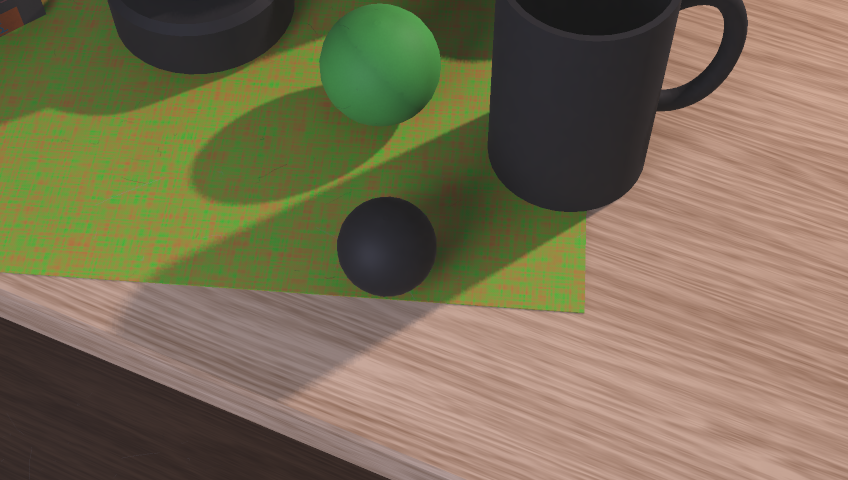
[request] the camera and point (x=543, y=202) less than 290 millimetres apart?
[reply] No.
[request] the camera and the ball @ (x=386, y=246) less than 400 millimetres apart?
[reply] No.
[request] the camera and the mug @ (x=588, y=92) less than 300 millimetres apart?
[reply] No.
[request] the camera and point (x=283, y=13) less than 350 millimetres apart?
[reply] No.
[request] the camera and point (x=836, y=269) less than 700 millimetres apart?
[reply] Yes.
[request] the camera and point (x=337, y=289) less than 800 millimetres apart?
[reply] Yes.
[request] nearer the camera? point (x=191, y=11) or point (x=562, y=44)
[reply] Point (x=562, y=44).
